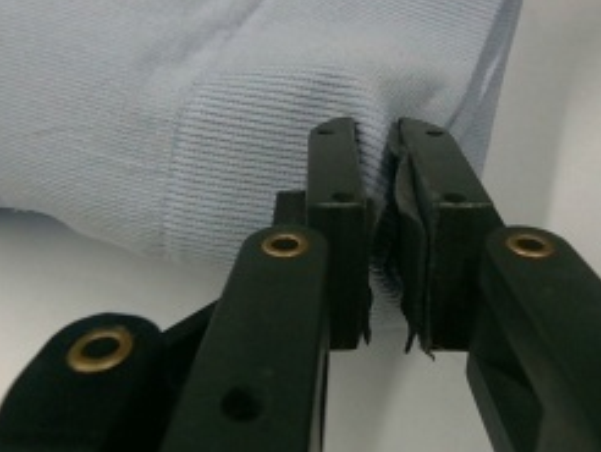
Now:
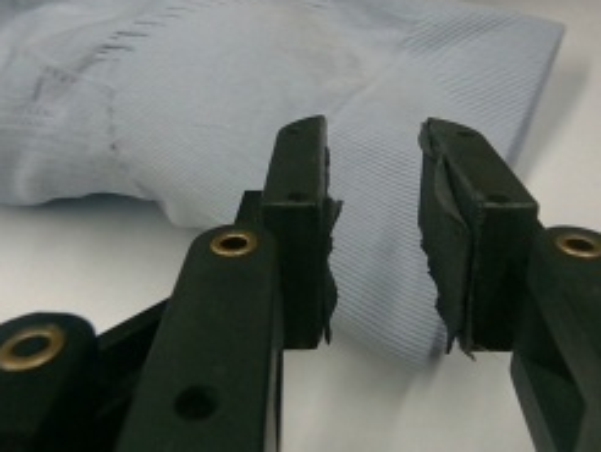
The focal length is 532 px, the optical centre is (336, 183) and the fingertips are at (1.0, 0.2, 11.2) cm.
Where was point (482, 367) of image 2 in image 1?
[441, 367]
